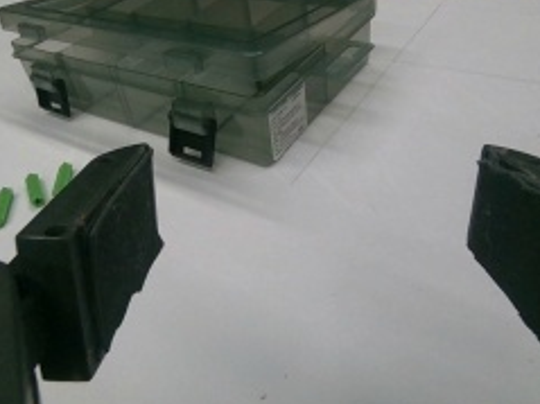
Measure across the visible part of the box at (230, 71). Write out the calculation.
Actual size ≈ 21.1 cm
Opposite edges: (13, 56), (349, 80)
Apparent size = sqrt((349 - 13)^2 + (80 - 56)^2) = 337 px
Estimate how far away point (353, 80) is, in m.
0.31
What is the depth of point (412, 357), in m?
0.16
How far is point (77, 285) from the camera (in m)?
0.07
